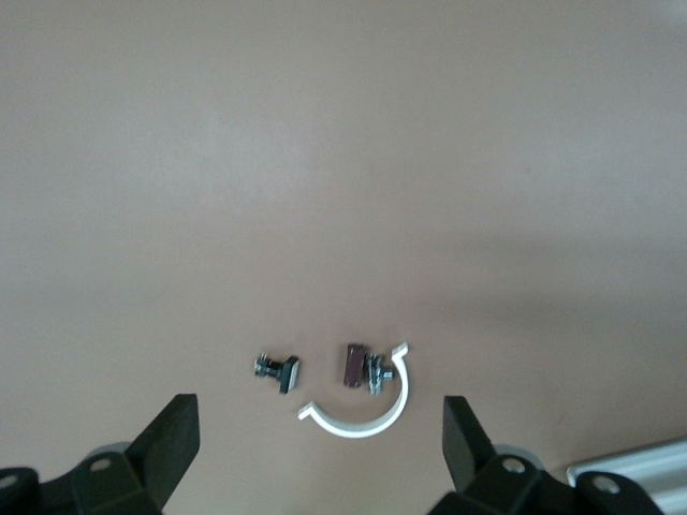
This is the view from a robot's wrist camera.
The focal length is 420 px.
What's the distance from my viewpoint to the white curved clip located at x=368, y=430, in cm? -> 63.9
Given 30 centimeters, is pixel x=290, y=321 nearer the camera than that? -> No.
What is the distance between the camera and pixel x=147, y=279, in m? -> 0.636
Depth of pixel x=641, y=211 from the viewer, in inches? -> 23.0
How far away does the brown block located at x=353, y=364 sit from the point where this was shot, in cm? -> 61.4
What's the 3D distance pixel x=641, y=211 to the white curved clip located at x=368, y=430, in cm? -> 50.9
